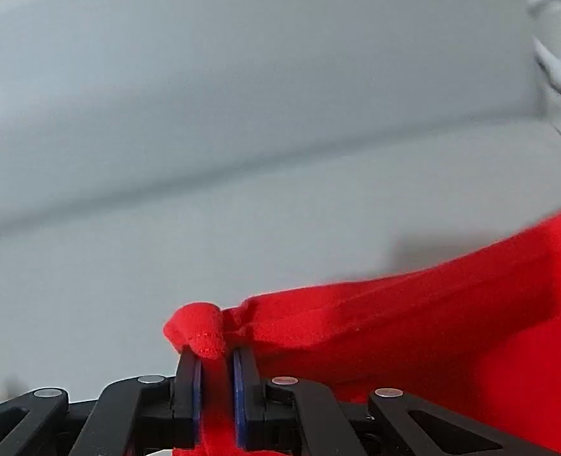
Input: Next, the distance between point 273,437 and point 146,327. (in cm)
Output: Approx. 29.5cm.
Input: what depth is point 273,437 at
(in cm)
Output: Approx. 9.4cm.
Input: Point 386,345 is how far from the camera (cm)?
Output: Approx. 15.5cm.
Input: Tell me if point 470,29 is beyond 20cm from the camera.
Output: Yes.
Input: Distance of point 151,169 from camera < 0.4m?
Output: No.
